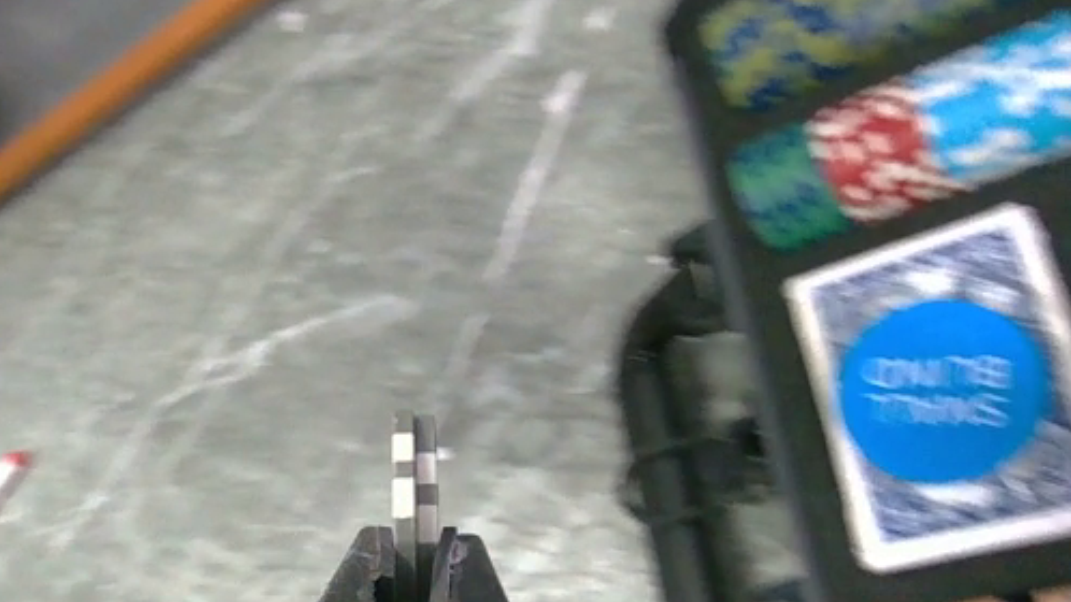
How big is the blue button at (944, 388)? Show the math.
Actual size ≈ 4.8 cm
Edge pixels: (944, 302), (944, 482)
Size in pixels = 482 - 302 = 180 px
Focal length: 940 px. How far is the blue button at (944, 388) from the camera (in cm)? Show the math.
Distance = focal length * actual size / size in pixels = 940 * 4.8 / 180 = 25.1 cm
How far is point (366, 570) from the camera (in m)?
0.124
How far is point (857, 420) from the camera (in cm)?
25.3
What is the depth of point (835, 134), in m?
0.278
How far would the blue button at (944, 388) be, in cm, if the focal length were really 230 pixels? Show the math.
Distance = focal length * actual size / size in pixels = 230 * 4.8 / 180 = 6.1 cm
